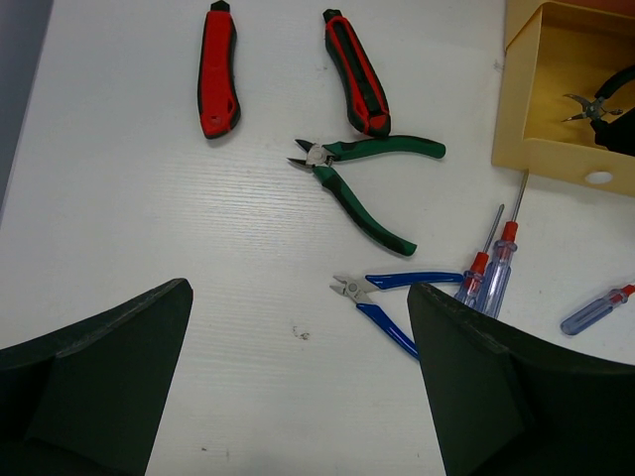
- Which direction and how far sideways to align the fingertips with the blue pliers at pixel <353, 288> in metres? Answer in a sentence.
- The lateral offset of the blue pliers at pixel <353, 288> from the gripper fingertips is 0.042 metres right.
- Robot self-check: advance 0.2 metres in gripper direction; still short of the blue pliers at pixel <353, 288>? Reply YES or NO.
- NO
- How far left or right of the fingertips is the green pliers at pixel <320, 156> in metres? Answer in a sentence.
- Taken left-right from the claw, the green pliers at pixel <320, 156> is located 0.011 metres right.
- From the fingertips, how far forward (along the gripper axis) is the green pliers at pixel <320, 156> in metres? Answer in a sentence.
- In the gripper's forward direction, the gap from the tips to the green pliers at pixel <320, 156> measures 0.220 metres.
